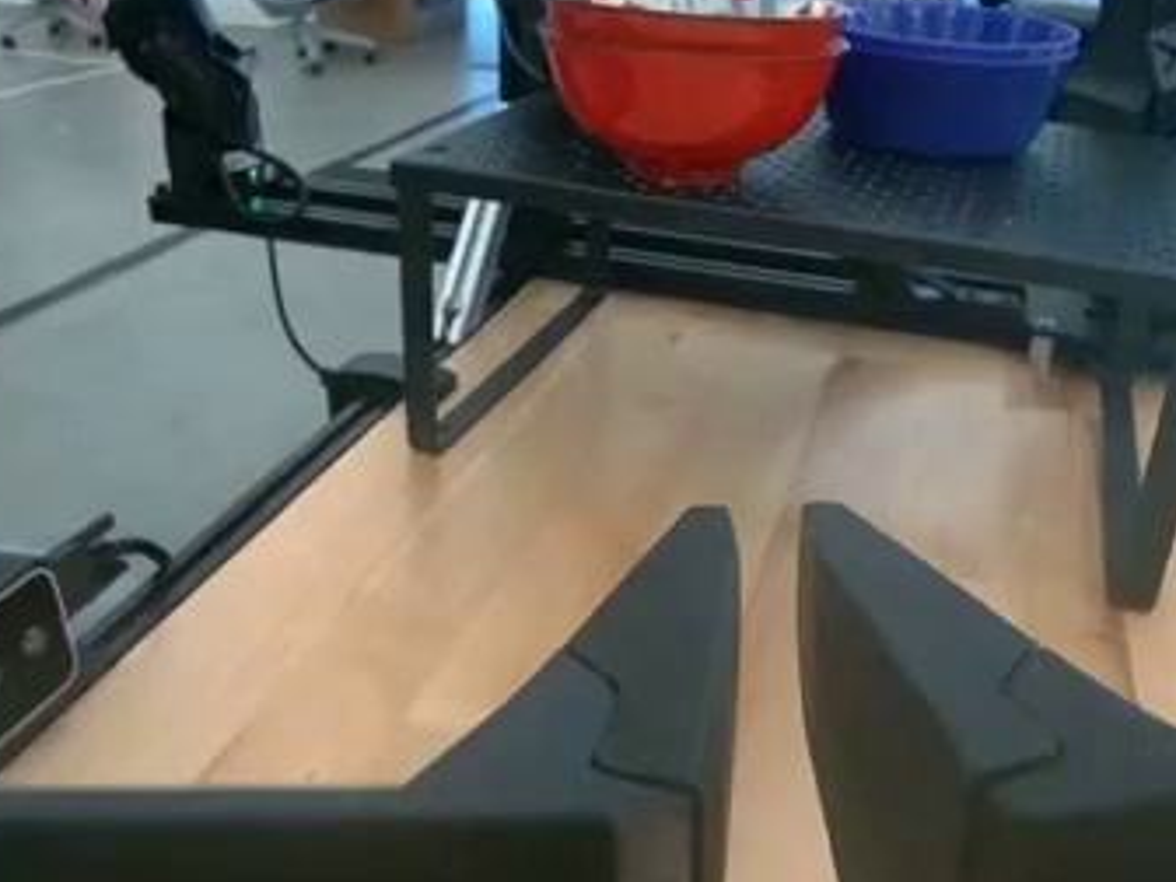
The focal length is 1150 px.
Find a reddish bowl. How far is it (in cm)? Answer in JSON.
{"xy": [687, 110], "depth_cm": 41.2}
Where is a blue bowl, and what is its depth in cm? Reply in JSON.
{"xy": [922, 106], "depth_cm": 47.8}
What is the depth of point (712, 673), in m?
0.072
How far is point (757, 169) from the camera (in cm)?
47.1
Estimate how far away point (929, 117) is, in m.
0.480
